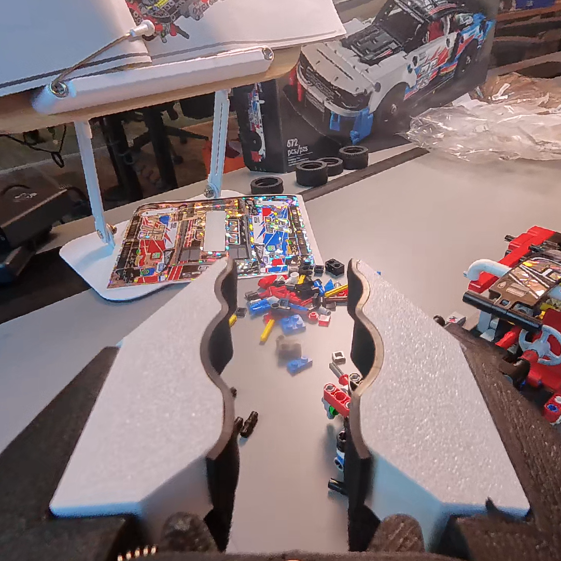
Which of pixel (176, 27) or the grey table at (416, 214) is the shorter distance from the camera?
pixel (176, 27)
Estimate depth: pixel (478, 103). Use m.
approx. 0.667 m
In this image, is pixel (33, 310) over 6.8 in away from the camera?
yes
